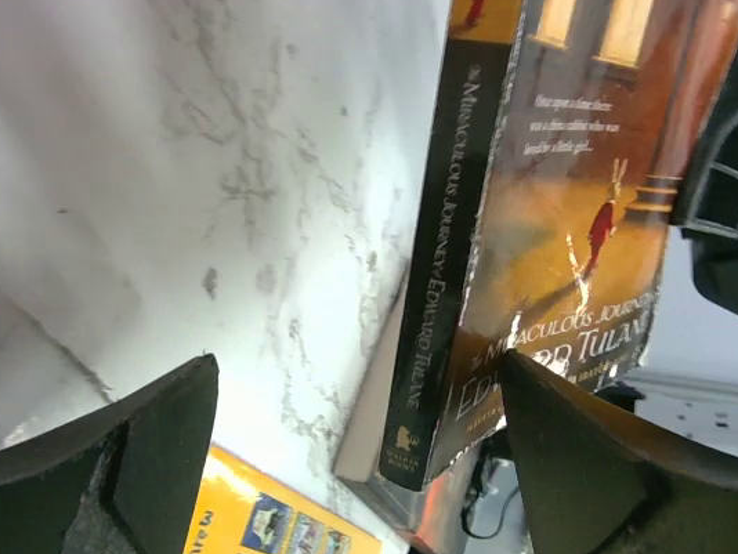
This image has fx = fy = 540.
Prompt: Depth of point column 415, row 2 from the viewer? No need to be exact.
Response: 33 cm

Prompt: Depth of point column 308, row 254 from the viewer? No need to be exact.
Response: 24 cm

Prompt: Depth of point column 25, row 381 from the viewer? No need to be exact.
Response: 13 cm

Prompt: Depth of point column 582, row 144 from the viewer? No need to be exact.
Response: 13 cm

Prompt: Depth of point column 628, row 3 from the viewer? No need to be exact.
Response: 13 cm

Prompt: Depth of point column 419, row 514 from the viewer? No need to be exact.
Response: 35 cm

